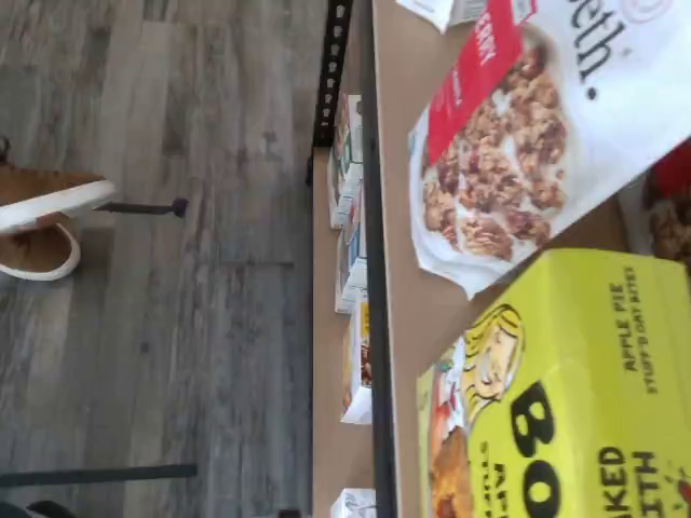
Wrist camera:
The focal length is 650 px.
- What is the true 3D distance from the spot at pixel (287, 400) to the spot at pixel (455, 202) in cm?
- About 79.4 centimetres.
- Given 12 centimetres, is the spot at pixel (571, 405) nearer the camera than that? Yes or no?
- No
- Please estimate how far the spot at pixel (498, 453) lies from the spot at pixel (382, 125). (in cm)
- Best guess: 24.7 centimetres.
